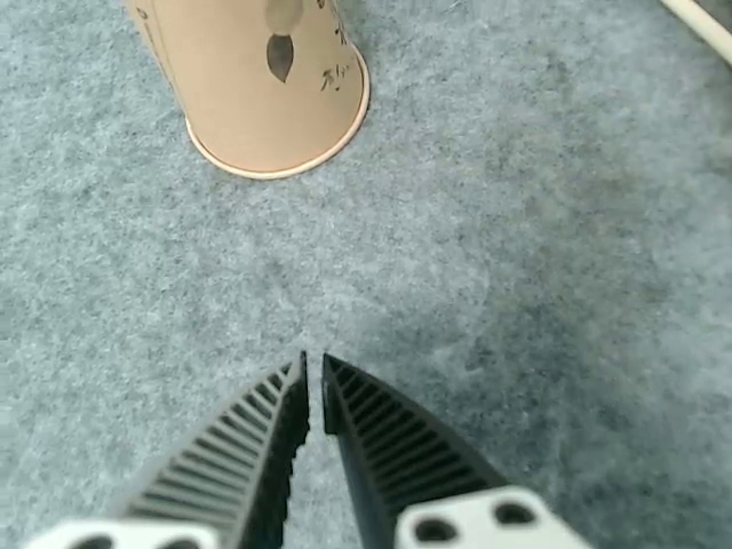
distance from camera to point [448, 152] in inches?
6.2 in.

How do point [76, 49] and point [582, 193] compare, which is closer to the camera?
Point [582, 193].

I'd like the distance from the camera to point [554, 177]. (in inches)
6.0 in.

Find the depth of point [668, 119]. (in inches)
6.0 in.

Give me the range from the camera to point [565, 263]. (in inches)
5.7 in.

